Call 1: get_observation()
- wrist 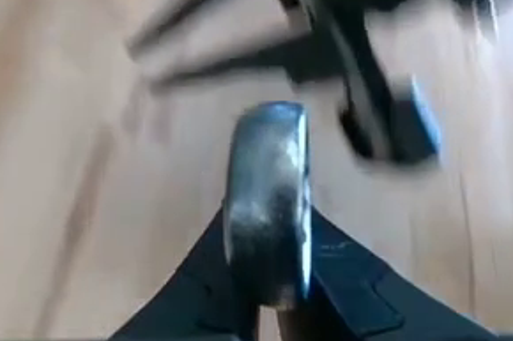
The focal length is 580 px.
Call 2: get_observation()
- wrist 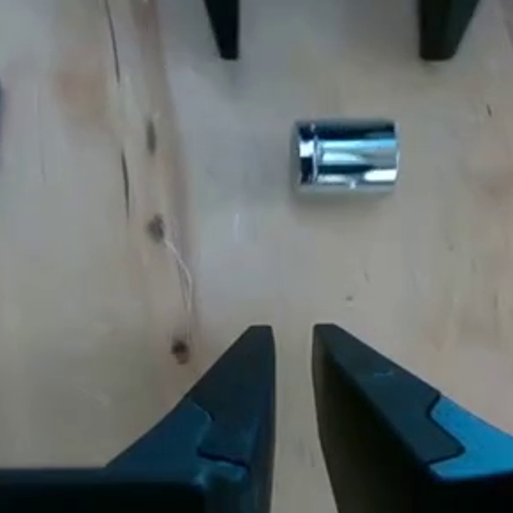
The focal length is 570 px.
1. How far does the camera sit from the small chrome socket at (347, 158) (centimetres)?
Approximately 12.2 centimetres
